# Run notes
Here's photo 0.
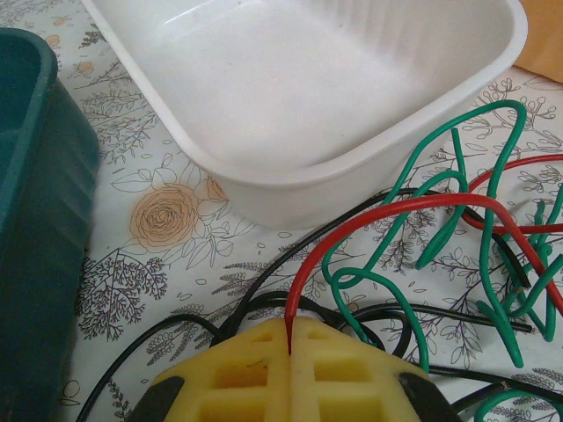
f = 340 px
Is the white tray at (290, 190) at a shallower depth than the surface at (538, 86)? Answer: Yes.
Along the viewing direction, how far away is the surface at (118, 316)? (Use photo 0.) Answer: Depth: 16.5 centimetres.
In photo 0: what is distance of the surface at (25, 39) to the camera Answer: Maybe 17.3 centimetres.
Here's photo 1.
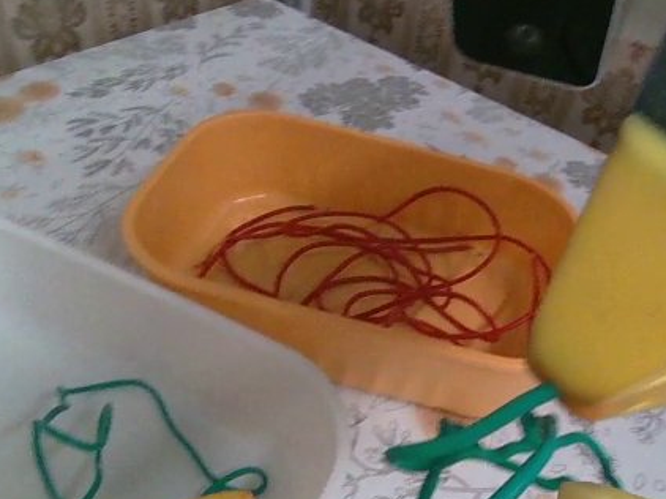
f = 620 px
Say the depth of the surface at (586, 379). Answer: Close to 8.7 centimetres.
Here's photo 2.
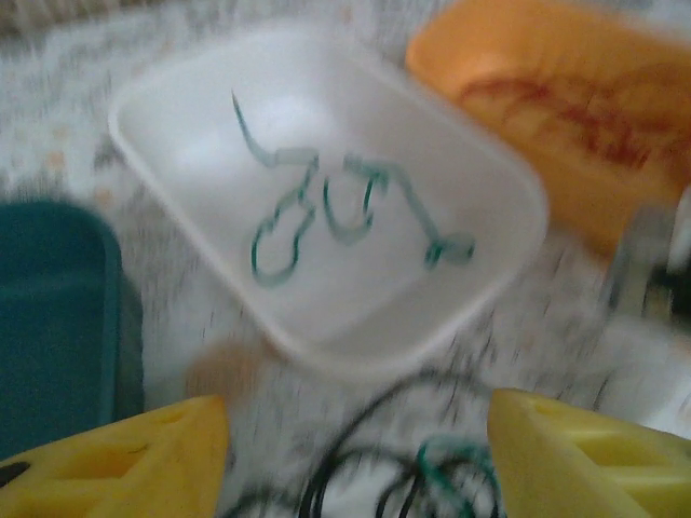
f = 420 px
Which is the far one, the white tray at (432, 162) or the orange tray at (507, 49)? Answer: The orange tray is farther.
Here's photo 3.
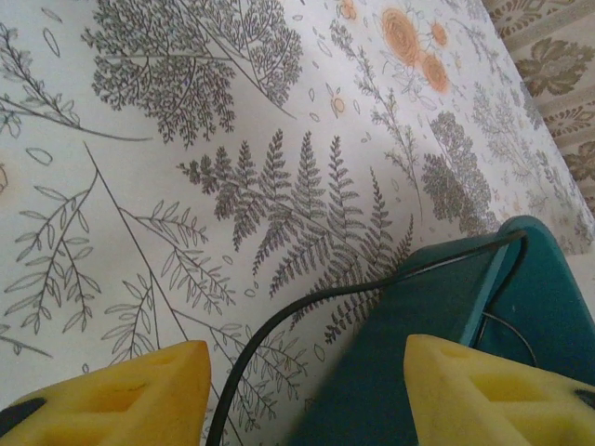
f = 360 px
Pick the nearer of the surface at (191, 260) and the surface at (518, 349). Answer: The surface at (191, 260) is nearer.
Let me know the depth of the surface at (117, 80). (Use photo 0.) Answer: About 25.3 centimetres.
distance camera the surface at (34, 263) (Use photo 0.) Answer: Close to 13.3 centimetres.
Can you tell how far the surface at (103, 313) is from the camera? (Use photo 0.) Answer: Roughly 16.6 centimetres.
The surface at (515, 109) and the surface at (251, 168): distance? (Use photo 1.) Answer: Around 35.2 centimetres.
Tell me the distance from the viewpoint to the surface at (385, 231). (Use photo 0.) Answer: Roughly 17.2 centimetres.
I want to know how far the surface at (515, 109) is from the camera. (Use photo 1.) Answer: Maybe 65.4 centimetres.
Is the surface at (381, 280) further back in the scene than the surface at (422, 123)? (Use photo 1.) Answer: No.
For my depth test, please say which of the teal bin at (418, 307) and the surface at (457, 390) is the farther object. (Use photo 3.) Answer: The teal bin at (418, 307).
